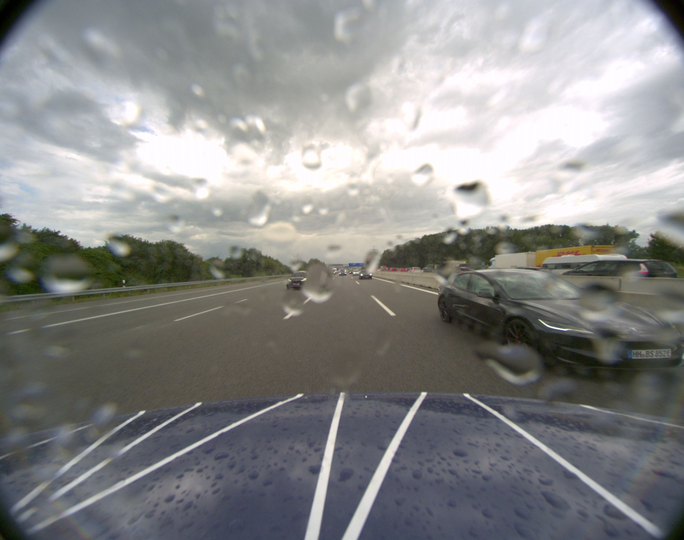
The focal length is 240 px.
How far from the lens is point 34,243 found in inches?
938

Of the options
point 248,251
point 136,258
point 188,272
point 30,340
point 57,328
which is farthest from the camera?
point 248,251

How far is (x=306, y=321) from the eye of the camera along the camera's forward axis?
25.9 feet

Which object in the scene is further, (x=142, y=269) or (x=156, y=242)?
(x=156, y=242)

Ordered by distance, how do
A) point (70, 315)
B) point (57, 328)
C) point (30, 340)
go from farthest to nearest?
point (70, 315) → point (57, 328) → point (30, 340)

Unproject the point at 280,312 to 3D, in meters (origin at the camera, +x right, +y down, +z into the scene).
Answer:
(-2.59, 1.64, 9.87)

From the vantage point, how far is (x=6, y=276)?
65.0 ft

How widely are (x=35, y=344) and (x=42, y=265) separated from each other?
2496 centimetres

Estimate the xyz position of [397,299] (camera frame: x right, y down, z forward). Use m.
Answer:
(2.83, 1.40, 12.64)

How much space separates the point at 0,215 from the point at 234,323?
32.2m

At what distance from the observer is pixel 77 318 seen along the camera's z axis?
9880 mm

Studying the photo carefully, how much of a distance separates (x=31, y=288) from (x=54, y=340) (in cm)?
2424

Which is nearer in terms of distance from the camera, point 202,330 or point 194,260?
point 202,330

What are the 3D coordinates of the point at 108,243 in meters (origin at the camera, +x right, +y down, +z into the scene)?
(-41.25, -5.17, 42.09)

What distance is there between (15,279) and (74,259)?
447 centimetres

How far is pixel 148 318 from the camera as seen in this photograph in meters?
9.49

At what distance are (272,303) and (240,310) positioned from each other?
217 cm

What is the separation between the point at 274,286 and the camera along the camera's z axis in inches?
1021

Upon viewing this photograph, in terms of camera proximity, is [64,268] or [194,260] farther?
[194,260]

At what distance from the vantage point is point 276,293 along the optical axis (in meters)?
18.4

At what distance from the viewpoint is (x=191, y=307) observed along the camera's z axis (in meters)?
12.0

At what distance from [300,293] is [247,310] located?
293 inches

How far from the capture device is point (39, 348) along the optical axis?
5.83 meters
